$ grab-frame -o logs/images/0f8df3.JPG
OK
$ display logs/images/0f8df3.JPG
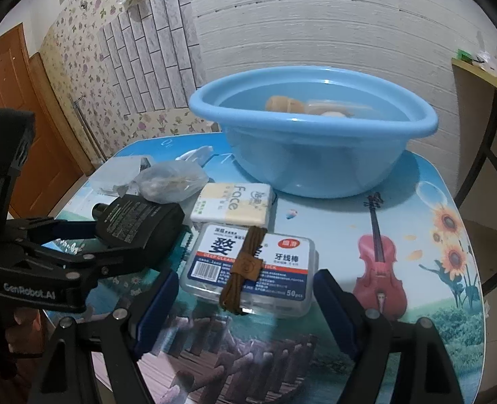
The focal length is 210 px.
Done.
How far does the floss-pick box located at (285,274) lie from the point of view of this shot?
It's 4.4 inches away.
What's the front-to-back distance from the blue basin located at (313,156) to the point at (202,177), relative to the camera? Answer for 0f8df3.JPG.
Roughly 2.1 inches farther from the camera.
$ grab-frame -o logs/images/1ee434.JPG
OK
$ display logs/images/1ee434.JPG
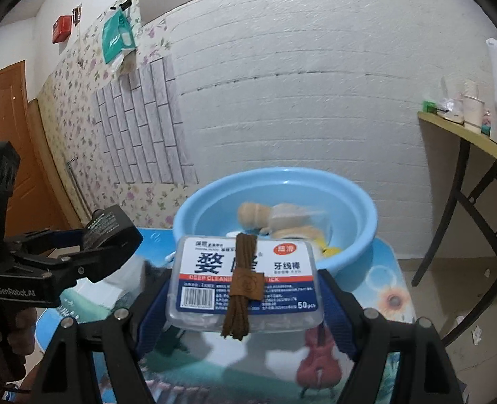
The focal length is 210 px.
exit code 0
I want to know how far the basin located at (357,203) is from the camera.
It's 10.1 inches away.
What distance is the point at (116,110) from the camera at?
It's roughly 32.9 inches from the lens.
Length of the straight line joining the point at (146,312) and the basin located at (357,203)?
I'd say 10.6 inches.
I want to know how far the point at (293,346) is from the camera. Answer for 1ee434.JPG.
I'd say 6.9 inches.
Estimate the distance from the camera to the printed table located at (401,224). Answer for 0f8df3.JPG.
Looks like 6.1 inches.
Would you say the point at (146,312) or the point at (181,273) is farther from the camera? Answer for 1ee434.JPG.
It would be the point at (181,273).
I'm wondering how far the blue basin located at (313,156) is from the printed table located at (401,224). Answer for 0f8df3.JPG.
4.3 inches or so.
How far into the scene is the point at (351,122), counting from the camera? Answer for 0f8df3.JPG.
I'd estimate 3.7 inches.
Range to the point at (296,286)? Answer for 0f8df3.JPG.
4.2 inches or so.
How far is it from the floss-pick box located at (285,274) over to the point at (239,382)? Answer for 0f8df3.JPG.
They're about 2.9 inches apart.
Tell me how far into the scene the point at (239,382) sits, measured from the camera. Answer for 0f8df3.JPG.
Close to 3.5 inches.
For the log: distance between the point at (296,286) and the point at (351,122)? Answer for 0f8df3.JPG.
3.7 inches
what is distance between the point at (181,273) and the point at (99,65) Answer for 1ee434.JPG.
My estimate is 49.4 inches.
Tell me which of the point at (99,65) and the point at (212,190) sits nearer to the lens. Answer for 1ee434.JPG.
It looks like the point at (212,190) is nearer.
